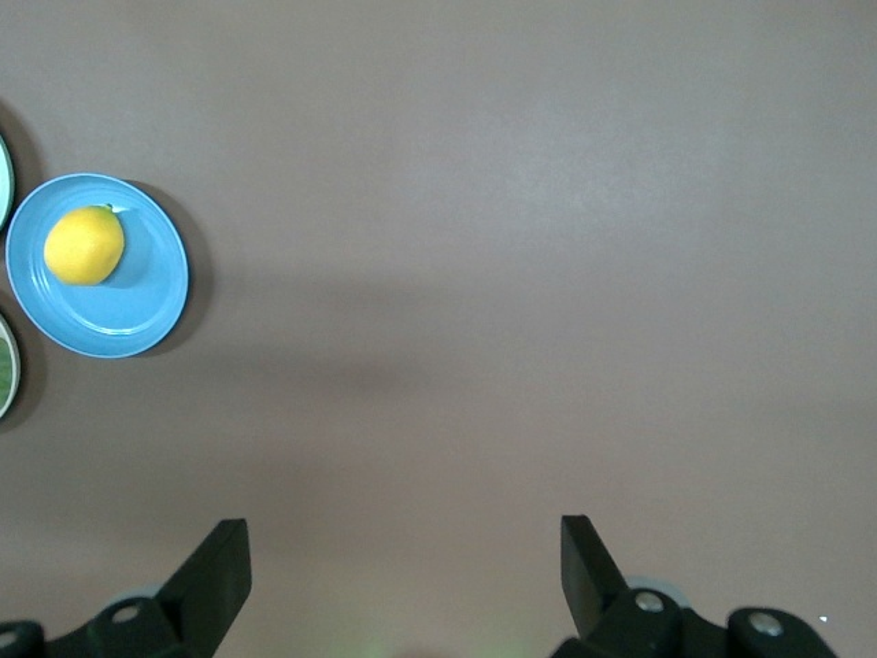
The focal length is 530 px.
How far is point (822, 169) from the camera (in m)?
0.535
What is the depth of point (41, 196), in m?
0.554
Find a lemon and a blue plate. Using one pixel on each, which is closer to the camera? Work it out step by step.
Lemon: pixel (84, 247), depth ≈ 52.6 cm
Blue plate: pixel (114, 318), depth ≈ 58.7 cm
Depths: 52.6 < 58.7
Closer to the camera: lemon
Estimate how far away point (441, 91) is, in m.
0.536
